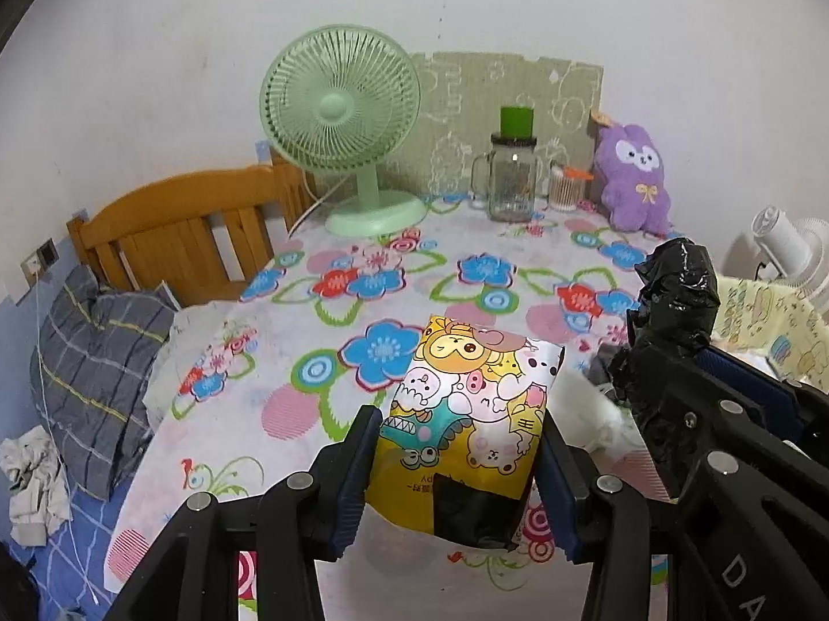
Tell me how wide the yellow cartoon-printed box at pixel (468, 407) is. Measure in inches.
That'd be about 1.8 in.
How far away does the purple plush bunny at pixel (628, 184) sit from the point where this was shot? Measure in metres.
0.513 m or so.
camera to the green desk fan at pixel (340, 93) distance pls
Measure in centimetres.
The green desk fan at pixel (340, 93) sits about 34.7 cm away.
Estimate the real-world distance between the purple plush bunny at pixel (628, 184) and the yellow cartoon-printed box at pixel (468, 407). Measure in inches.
Somewhere around 22.3 in.
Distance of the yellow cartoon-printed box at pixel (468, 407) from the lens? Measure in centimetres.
Roughly 10.4 cm from the viewpoint.
